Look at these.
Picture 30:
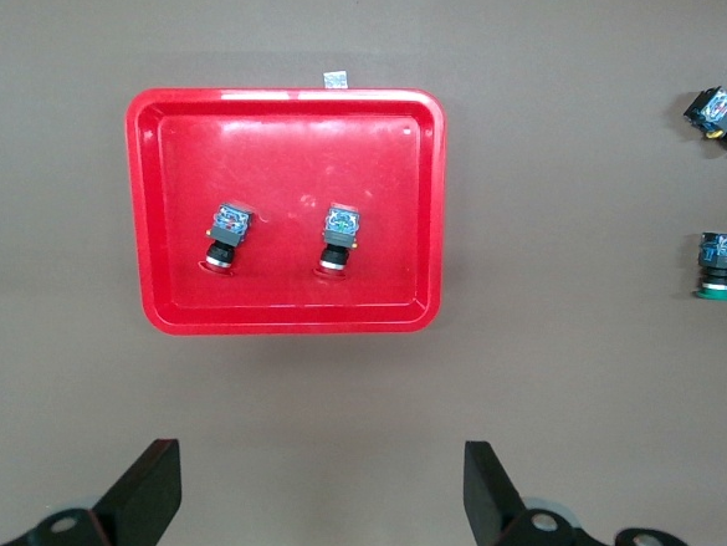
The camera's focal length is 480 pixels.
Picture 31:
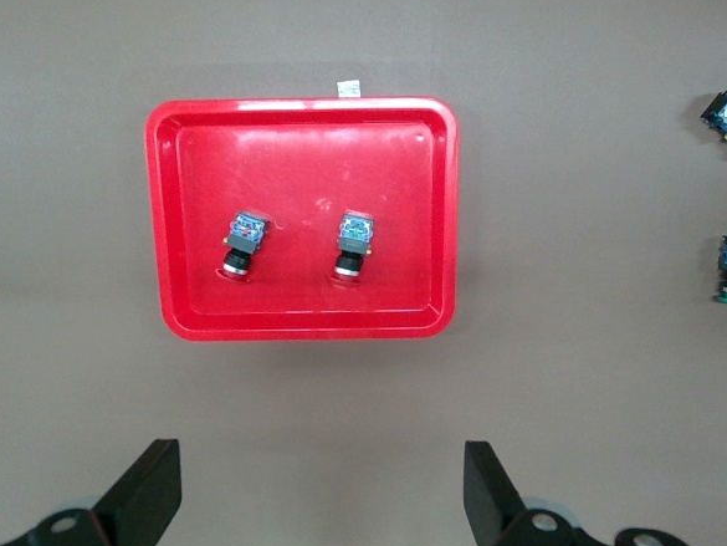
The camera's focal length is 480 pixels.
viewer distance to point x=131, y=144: 526 millimetres
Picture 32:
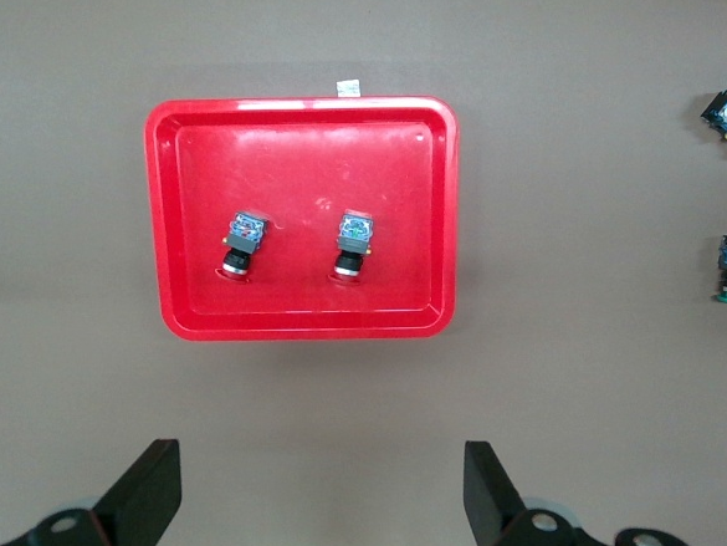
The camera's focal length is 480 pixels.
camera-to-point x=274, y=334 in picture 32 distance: 549 millimetres
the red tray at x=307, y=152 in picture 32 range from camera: 532 millimetres
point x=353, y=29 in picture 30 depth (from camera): 504 millimetres
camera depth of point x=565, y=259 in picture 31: 568 millimetres
